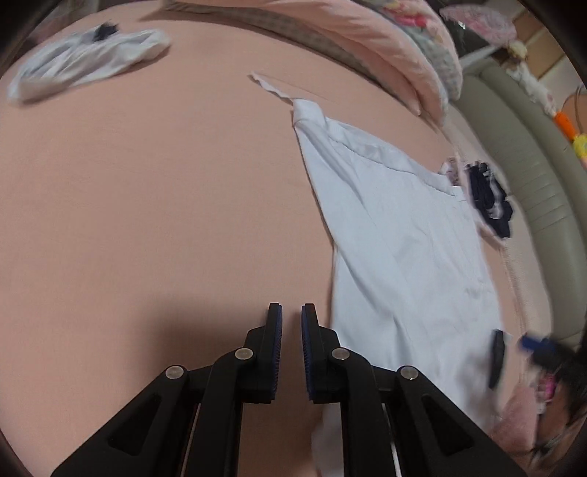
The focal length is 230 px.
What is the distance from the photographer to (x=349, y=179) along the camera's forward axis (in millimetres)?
189

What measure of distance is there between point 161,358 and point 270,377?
2.53 inches

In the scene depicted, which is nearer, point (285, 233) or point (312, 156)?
point (285, 233)

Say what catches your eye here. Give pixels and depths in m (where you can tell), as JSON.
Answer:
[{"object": "folded dark navy garment", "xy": [488, 206]}, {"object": "pink bed sheet", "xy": [147, 220], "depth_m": 0.116}, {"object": "crumpled white garment", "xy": [88, 62]}, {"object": "white short-sleeved shirt", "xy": [404, 239], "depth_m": 0.200}]

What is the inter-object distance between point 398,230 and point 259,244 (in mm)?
138

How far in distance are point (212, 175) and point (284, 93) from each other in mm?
170

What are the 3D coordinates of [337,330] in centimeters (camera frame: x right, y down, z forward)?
(2.9, 5.3, 13.6)

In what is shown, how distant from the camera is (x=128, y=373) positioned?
3.12 inches

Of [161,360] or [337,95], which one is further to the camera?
[337,95]

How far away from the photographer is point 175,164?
138mm

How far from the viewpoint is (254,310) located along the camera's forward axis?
123 mm

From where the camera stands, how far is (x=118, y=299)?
0.09m

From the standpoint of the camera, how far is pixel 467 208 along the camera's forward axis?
0.32 metres

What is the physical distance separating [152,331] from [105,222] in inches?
2.84

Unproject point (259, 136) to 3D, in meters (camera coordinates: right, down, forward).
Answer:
(-0.028, -0.098, 0.181)

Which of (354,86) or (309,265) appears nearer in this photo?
(309,265)

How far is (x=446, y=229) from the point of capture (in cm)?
25.4

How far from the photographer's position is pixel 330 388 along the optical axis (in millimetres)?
66
